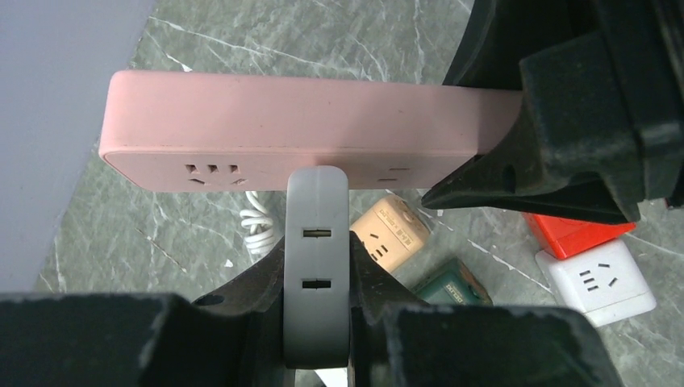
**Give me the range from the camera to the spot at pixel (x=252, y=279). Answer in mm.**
roughly 89 millimeters

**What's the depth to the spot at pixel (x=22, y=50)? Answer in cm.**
roughly 37.0 centimeters

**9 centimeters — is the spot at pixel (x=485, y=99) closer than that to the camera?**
no

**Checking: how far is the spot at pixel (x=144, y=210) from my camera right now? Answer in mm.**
roughly 466 millimeters

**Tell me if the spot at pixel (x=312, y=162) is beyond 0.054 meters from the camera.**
yes

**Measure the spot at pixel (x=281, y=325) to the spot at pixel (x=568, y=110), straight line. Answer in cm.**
roughly 5.5 centimeters

